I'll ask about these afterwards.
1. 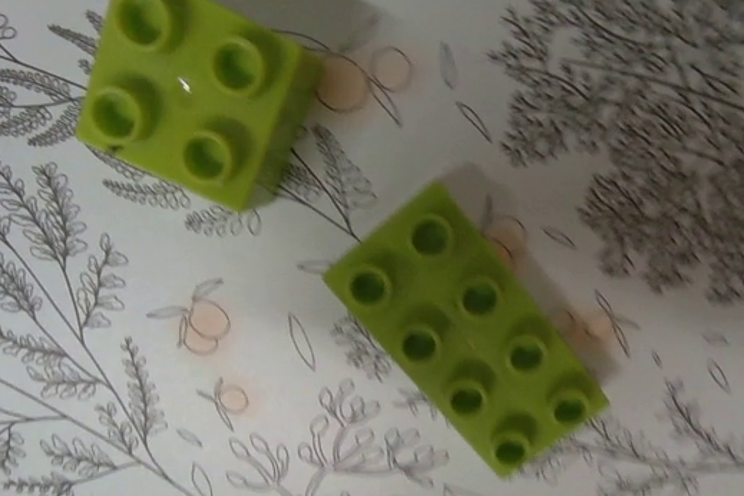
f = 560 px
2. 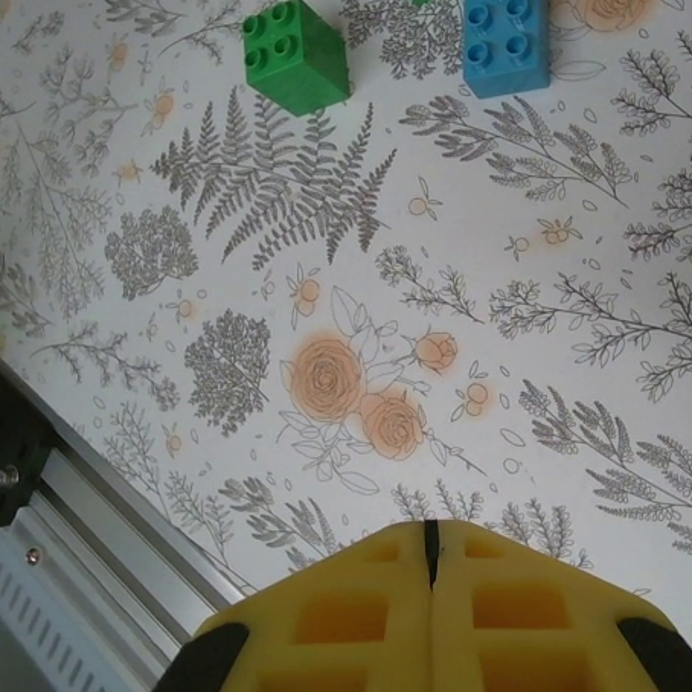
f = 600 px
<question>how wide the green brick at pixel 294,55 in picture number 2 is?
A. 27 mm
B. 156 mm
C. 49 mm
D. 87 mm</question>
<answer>C.</answer>
